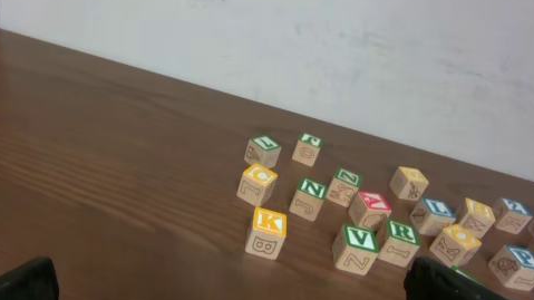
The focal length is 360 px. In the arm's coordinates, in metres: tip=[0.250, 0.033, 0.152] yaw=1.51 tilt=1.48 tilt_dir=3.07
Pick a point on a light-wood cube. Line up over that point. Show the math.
Light-wood cube: pixel (517, 267)
Spot straight below the gripper: below the picture
Error right in the picture: about 0.321 m
Error up in the picture: about 0.179 m
Picture right, in the arm's axes = (cos(yaw), sin(yaw)) = (cos(1.51), sin(1.51)) = (0.061, 0.998)
Picture up, in the arm's axes = (-sin(yaw), cos(yaw)) = (-0.998, 0.061)
Move = error right * picture right + error up * picture up = 0.321 * (0.061, 0.998) + 0.179 * (-0.998, 0.061) = (-0.159, 0.331) m
Goal = tip + move = (0.250, 0.033) + (-0.159, 0.331) = (0.091, 0.364) m
Length of the move = sqrt((-0.159)^2 + 0.331^2) = 0.367 m
Lined up before the move (within 0.02 m)? 0.367 >= 0.02, so no
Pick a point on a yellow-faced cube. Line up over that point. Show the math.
Yellow-faced cube: pixel (408, 183)
Spot straight below the gripper: below the picture
Error right in the picture: about 0.258 m
Error up in the picture: about 0.299 m
Picture right, in the arm's axes = (cos(yaw), sin(yaw)) = (cos(1.51), sin(1.51)) = (0.061, 0.998)
Picture up, in the arm's axes = (-sin(yaw), cos(yaw)) = (-0.998, 0.061)
Move = error right * picture right + error up * picture up = 0.258 * (0.061, 0.998) + 0.299 * (-0.998, 0.061) = (-0.283, 0.276) m
Goal = tip + move = (0.250, 0.033) + (-0.283, 0.276) = (-0.033, 0.309) m
Length of the move = sqrt((-0.283)^2 + 0.276^2) = 0.395 m
Lined up before the move (within 0.02 m)? 0.395 >= 0.02, so no
